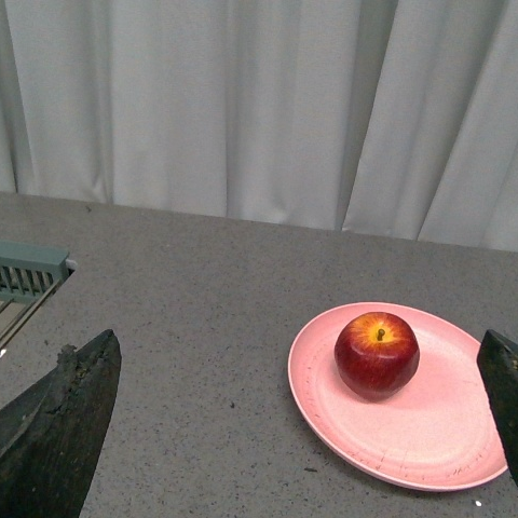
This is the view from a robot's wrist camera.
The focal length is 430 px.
Seen from the wrist camera, if the arm fetches the apple and brings it back to the gripper's starting point, is the trip out a move to the left?
No
Suppose another picture is butted against this photo's right edge. Is the plate at (430, 439) nearer that shared border than the opposite edge?
Yes
If the gripper must avoid moving toward the apple, should it shift left or right in the camera image?
Left
Which side edge of the image, left or right, would the plate at (430, 439) reach first if pushed sideways along the shortest route out?
Right
